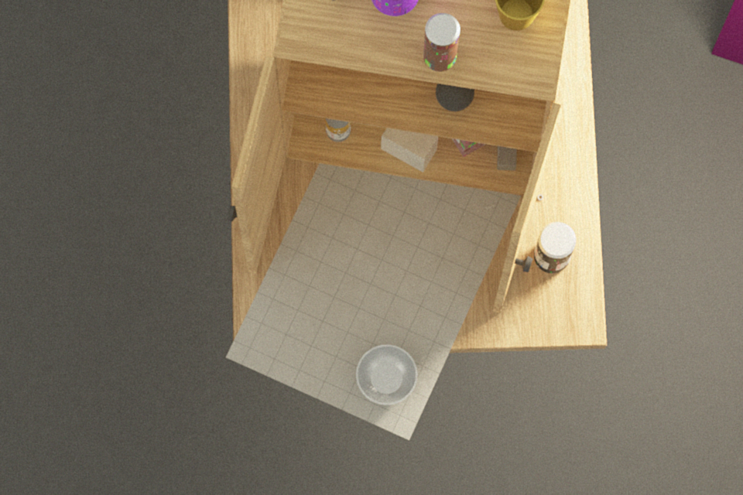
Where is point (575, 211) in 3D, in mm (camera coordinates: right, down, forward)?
(372, -66, 4213)

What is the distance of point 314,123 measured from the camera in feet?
13.934

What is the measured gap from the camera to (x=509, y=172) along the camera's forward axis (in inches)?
166.34

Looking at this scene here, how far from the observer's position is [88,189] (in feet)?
16.594

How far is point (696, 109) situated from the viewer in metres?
5.111

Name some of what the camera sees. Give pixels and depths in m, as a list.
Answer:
- bowl [386, 374]: 4.131 m
- block [506, 158]: 4.201 m

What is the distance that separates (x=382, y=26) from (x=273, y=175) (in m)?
0.495

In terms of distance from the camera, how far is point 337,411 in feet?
16.198

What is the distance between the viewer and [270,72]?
3.684m

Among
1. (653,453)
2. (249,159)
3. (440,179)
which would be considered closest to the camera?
(249,159)

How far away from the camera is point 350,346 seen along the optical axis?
4148 millimetres

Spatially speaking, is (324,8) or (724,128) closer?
(324,8)

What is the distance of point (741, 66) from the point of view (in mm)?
5137

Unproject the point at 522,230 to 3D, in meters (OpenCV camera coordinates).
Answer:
(0.236, -0.027, 3.618)

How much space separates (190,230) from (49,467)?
1.958 ft

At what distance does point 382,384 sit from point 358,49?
71.2 cm

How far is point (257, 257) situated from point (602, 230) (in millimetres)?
1148

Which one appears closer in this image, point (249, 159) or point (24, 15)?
point (249, 159)
